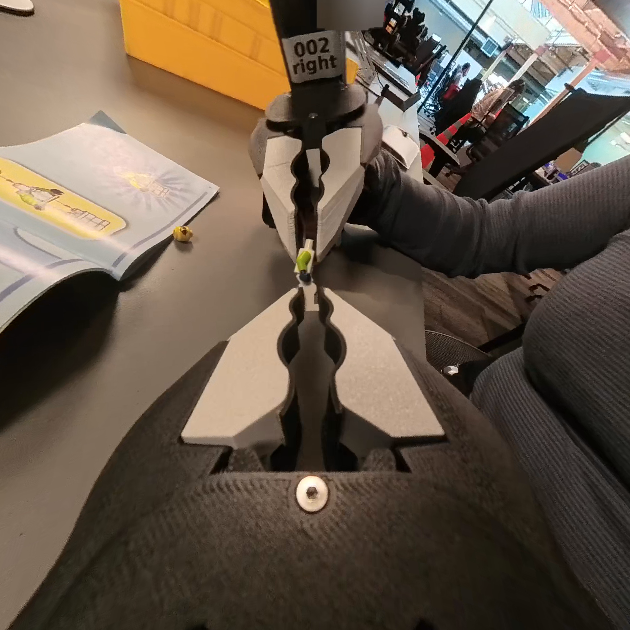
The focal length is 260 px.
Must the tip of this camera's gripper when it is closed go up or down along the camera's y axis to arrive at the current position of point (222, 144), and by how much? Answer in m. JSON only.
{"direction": "up", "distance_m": 0.173}

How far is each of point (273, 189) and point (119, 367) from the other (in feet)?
0.41

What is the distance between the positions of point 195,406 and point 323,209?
0.11m

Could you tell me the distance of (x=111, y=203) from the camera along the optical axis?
17.6 centimetres

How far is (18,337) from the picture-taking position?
0.390 ft

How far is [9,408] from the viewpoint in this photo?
0.10m

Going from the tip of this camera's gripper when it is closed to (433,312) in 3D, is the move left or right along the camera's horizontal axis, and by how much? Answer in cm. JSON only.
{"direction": "right", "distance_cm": 72.8}

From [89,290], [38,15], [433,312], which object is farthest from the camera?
[433,312]

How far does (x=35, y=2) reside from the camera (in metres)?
0.27

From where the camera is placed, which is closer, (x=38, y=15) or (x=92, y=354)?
(x=92, y=354)

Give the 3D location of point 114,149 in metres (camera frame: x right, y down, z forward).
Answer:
(-0.156, -0.129, 0.206)

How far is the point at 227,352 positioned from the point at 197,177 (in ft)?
0.70

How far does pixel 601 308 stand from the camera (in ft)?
0.66

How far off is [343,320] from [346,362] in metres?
0.02

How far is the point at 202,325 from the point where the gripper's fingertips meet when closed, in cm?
7.4

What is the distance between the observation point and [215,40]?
0.31 m

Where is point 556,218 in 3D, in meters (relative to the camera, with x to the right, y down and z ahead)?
(0.258, -0.103, 0.282)

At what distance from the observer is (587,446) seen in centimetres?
19.4

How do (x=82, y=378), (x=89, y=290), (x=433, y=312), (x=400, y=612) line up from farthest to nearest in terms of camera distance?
1. (x=433, y=312)
2. (x=89, y=290)
3. (x=82, y=378)
4. (x=400, y=612)

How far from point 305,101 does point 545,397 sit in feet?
1.02

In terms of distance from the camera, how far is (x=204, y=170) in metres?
0.25

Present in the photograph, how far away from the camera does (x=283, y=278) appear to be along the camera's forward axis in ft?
0.72

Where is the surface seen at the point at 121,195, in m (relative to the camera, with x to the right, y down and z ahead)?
(-0.136, -0.084, 0.185)

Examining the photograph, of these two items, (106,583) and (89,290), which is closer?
(106,583)

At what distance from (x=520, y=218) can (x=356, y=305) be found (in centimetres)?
22.8

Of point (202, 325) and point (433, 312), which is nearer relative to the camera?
point (202, 325)

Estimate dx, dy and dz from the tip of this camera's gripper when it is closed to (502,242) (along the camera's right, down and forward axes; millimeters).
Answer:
(220, -70, 159)
